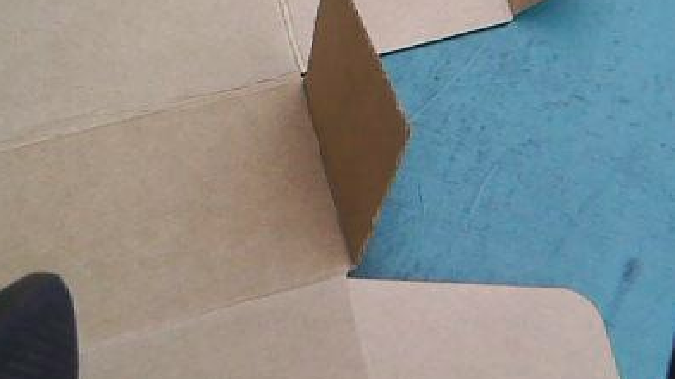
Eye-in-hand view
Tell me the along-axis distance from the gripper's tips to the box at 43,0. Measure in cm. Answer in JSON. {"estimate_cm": 28.5}
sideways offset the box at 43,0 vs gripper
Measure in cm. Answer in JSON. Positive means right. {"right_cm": -15.1}
